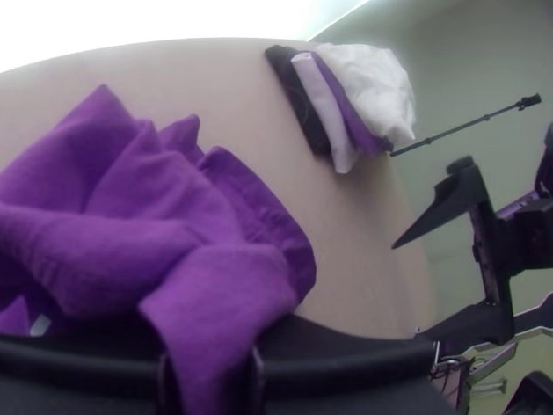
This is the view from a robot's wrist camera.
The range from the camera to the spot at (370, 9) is 88.1 centimeters.
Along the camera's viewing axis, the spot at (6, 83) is 15.3 centimeters out.
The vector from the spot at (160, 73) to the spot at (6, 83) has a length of 15.4 centimeters.
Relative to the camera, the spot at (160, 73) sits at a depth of 27.1 centimeters.
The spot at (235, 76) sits 35.6 centimeters from the camera.
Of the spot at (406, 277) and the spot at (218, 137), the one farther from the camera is the spot at (406, 277).
